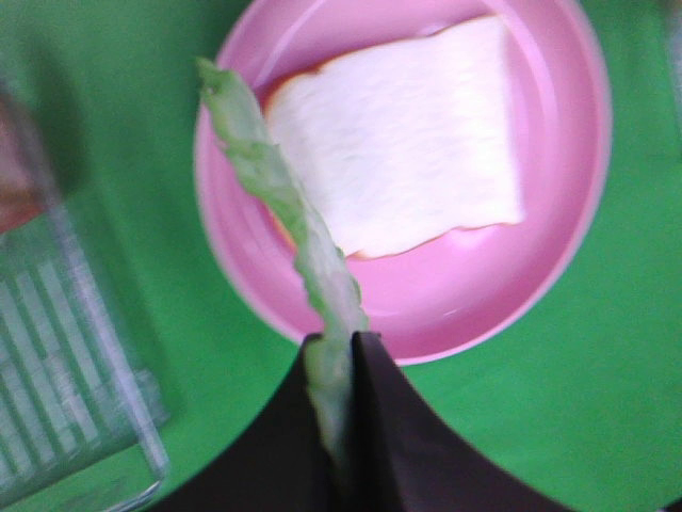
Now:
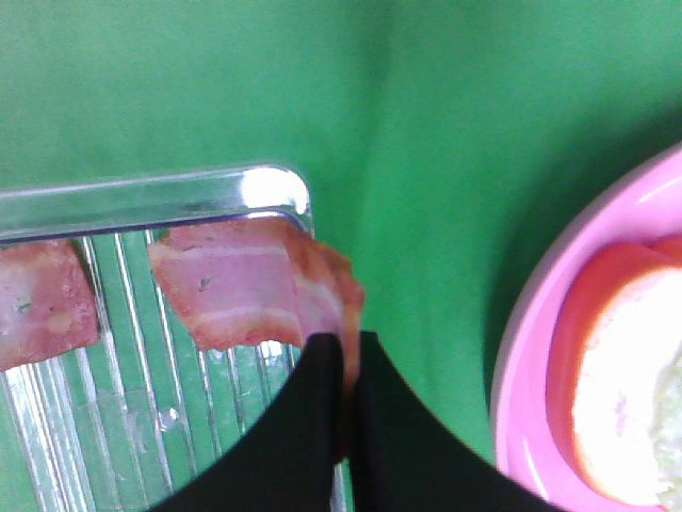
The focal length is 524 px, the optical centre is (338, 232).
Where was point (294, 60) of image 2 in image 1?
out of view
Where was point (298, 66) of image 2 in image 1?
out of view
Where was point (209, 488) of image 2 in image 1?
on the gripper
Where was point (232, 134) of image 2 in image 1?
out of view
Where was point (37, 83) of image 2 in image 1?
out of view
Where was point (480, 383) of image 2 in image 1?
[161, 248]
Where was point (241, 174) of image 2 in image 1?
out of view
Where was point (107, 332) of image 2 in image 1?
out of view
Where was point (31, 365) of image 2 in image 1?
out of view
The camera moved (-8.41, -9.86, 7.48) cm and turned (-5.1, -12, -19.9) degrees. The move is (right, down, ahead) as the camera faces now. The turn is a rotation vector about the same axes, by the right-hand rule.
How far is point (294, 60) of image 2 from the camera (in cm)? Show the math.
Same point in image 1: out of view, so can't triangulate
Estimated depth ≈ 18.2 cm
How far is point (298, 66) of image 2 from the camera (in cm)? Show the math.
Same point in image 1: out of view, so can't triangulate
Estimated depth ≈ 18.2 cm
